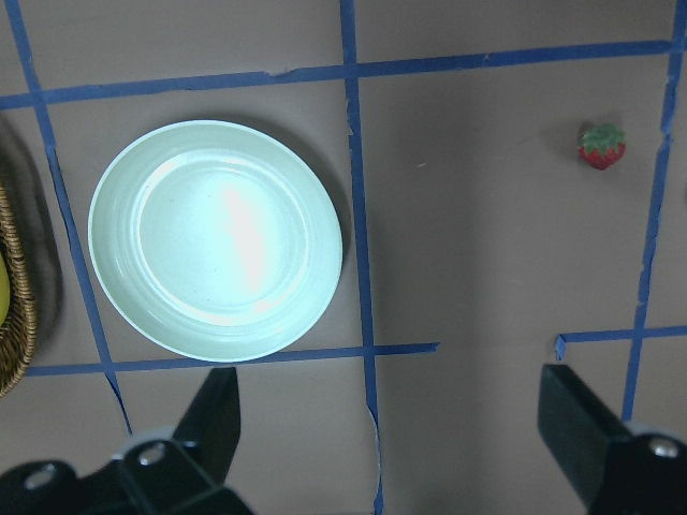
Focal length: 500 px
> what depth is the spot at <420, 156> at
(in centimeters)
39.0 centimeters
> Guess how far the spot at <646, 114> is from the lens. (in centimeters)
37.9 centimeters
> How far does the camera sit from the spot at <52, 252>, in centimeters?
41.9 centimeters
